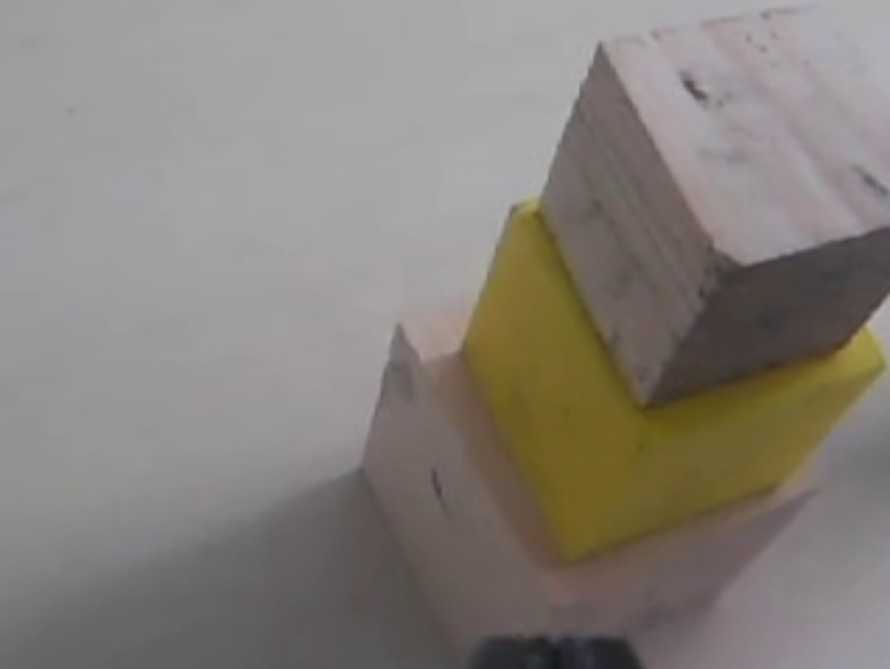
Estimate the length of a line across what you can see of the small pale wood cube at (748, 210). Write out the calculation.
Actual size ≈ 7.1 cm
Edges: (659, 32), (821, 355)
Size in pixels = sqrt((821 - 659)^2 + (355 - 32)^2) = 361 px
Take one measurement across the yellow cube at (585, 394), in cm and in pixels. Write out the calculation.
Actual size ≈ 7.9 cm
Edges: (465, 349), (789, 472)
Size in pixels = sqrt((789 - 465)^2 + (472 - 349)^2) = 347 px
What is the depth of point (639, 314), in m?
0.250
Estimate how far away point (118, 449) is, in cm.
38.7
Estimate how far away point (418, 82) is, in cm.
48.4
